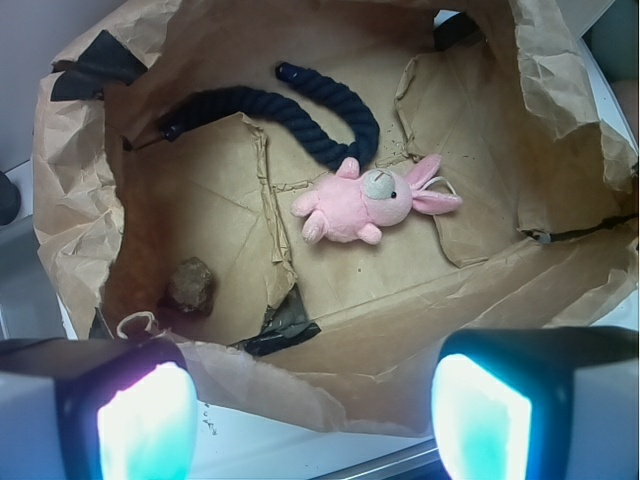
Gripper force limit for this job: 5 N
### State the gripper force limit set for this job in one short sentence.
The gripper force limit is 5 N.

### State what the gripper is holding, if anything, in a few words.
Nothing; the gripper is empty.

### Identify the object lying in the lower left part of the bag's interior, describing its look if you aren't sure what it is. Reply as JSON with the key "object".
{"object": "small rough brown lump, possibly a rock"}

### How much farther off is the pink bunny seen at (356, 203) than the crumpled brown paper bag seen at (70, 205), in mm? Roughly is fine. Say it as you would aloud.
seventy-one millimetres

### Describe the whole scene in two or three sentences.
The view looks down into an open, crumpled brown paper bag with pieces of dark tape on it. Inside are a pink plush bunny, a dark blue twisted rope and a small brown lump that looks like a rock. Two gripper fingers with bright bluish-white glowing faces reach in from the bottom of the view.

